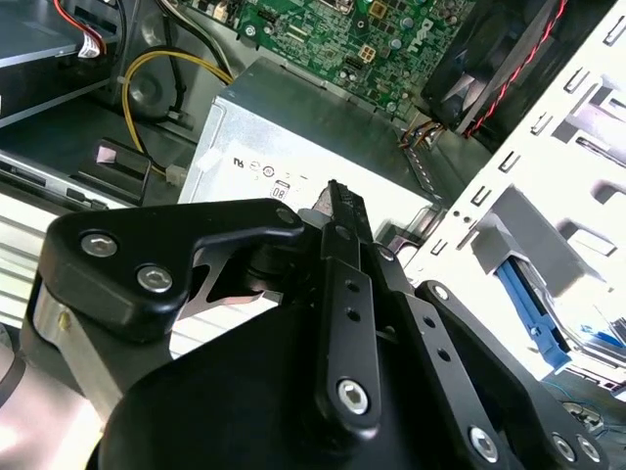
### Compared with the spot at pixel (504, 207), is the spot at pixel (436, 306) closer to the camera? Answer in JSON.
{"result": true}

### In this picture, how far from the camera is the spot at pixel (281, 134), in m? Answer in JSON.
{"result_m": 0.205}

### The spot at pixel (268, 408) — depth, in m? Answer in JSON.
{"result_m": 0.063}

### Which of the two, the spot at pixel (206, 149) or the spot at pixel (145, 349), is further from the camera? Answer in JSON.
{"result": "spot at pixel (206, 149)"}

